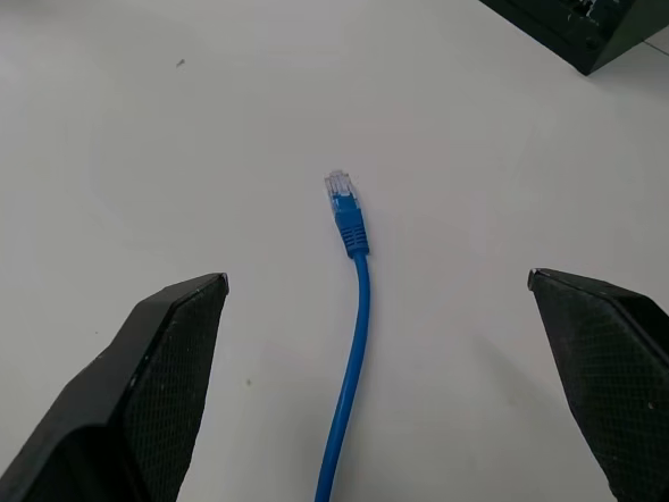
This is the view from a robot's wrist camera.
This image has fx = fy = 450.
Of the surface at [630, 480] and the surface at [635, 51], the more remote from the camera is the surface at [635, 51].
Subtracting the depth of the surface at [354, 412] from that of the surface at [340, 262] gives 1.5 inches.
The estimated depth of the surface at [336, 412] from the camera is 5.6 inches.
The picture puts the surface at [607, 326] at a depth of 2.9 inches.
The distance between the lens and the surface at [390, 393] is 6.0 inches.
Measured point to point, the surface at [635, 51] and the surface at [390, 393] are 10.4 inches apart.
